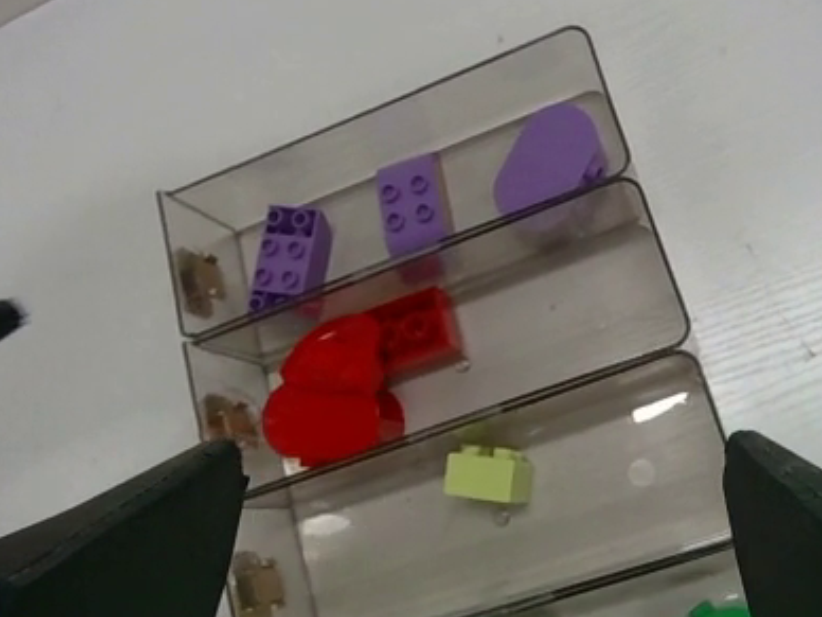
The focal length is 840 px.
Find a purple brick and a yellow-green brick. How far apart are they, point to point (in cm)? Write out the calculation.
Purple brick: at (414, 210), depth: about 42.6 cm
Yellow-green brick: at (490, 476), depth: about 37.7 cm
Difference across the image: about 13.3 cm
Depth difference = 42.6 - 37.7 = 4.9 cm
Distance = sqrt(difference across the image^2 + depth difference^2) = sqrt(13.3^2 + 4.9^2) = 14.2 cm
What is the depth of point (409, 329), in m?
0.41
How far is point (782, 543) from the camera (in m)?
0.12
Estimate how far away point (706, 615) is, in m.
0.34
